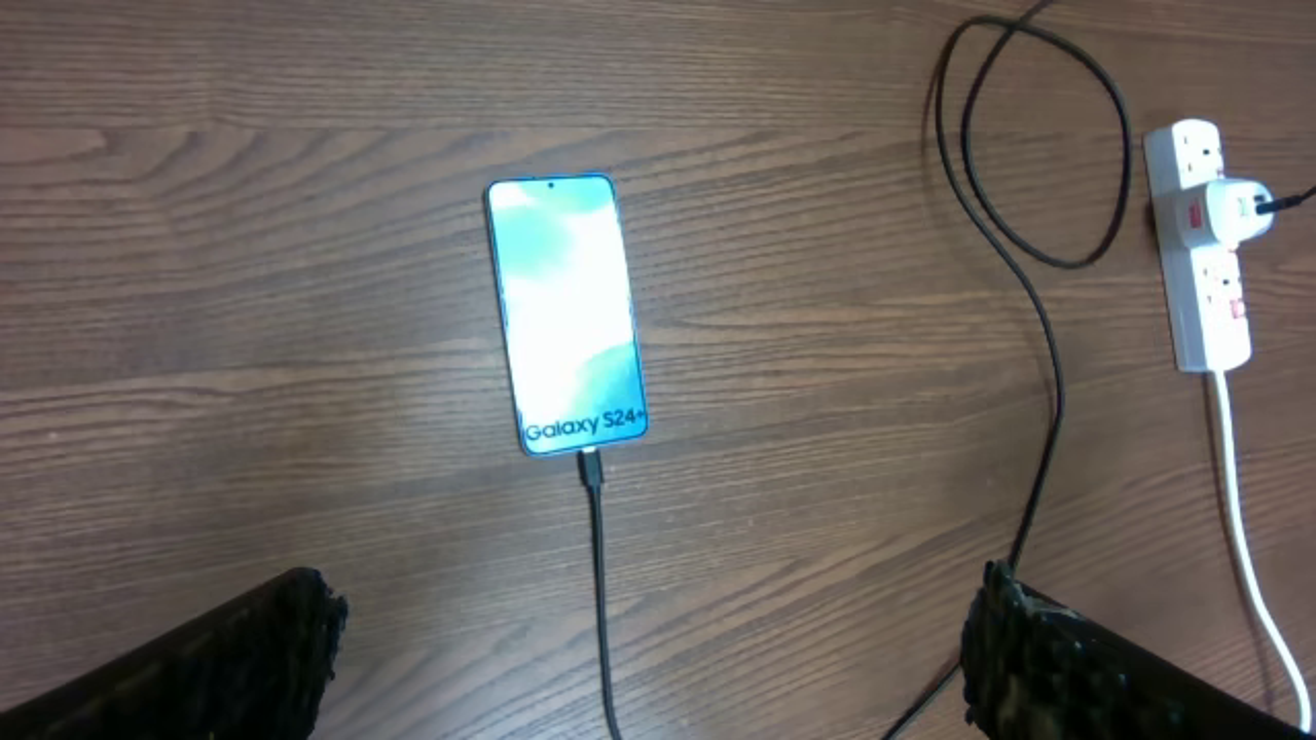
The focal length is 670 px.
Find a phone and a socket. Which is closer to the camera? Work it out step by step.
Phone: pixel (556, 218), depth ≈ 38.4 cm
Socket: pixel (1181, 146), depth ≈ 53.6 cm
Depths: 38.4 < 53.6
Answer: phone
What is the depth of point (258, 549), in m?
0.34
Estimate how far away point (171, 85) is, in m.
0.33
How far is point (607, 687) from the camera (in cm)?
39.1
